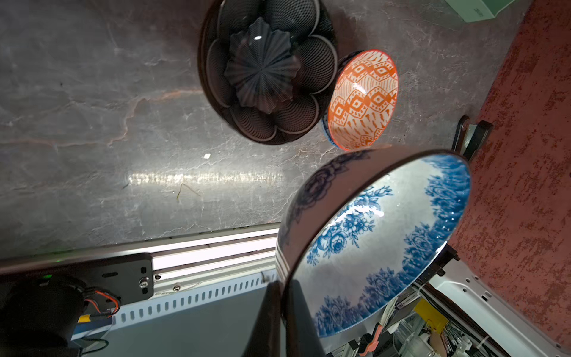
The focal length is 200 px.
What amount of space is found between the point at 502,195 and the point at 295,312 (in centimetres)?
77.2

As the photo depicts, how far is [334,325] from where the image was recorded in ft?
0.43

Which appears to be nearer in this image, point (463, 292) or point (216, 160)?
point (216, 160)

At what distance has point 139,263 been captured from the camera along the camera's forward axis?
0.867ft

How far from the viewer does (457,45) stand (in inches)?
16.07

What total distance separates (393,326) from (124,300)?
3.176ft

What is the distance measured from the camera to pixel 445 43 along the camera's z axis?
39.0cm

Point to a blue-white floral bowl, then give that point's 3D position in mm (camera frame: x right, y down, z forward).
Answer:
(380, 241), at (74, 46, 152)

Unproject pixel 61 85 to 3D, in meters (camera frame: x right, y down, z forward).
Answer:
(-0.201, -0.078, 0.181)

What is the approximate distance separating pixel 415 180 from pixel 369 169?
6.8 centimetres

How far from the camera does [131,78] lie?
201 mm

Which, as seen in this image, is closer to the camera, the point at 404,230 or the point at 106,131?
the point at 404,230

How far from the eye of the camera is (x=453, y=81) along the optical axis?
1.464ft

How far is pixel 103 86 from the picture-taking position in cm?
19.4

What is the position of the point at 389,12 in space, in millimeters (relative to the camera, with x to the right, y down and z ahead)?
(165, -238, 310)

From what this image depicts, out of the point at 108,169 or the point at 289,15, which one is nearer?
the point at 289,15

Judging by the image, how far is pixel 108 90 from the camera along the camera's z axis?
0.643ft

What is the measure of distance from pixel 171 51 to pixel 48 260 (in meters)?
0.26
